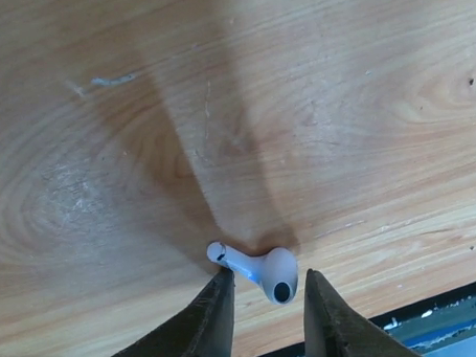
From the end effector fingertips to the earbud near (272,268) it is 1.5 cm.
